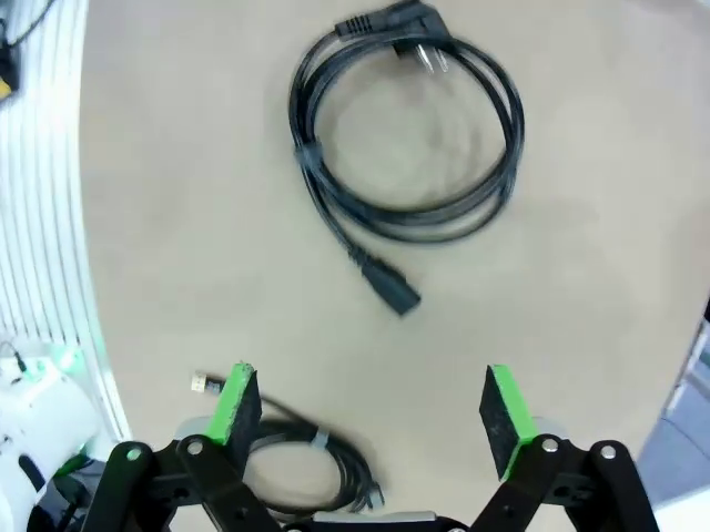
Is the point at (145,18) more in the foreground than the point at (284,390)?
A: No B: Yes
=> B: Yes
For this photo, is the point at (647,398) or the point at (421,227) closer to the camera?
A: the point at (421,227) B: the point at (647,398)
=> A: the point at (421,227)
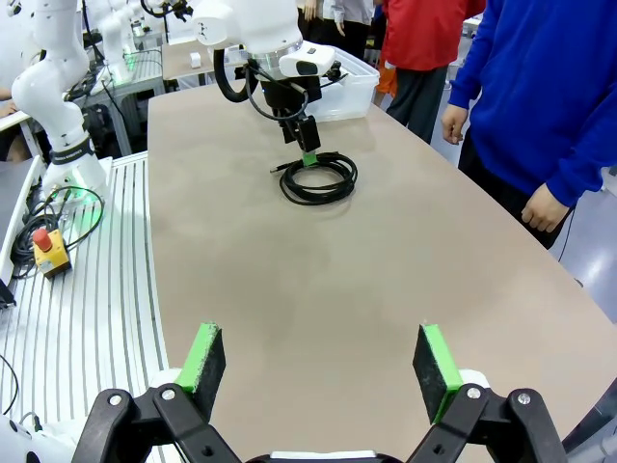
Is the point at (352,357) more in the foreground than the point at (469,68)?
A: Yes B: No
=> A: Yes
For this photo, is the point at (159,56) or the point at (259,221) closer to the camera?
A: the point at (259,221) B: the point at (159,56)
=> A: the point at (259,221)
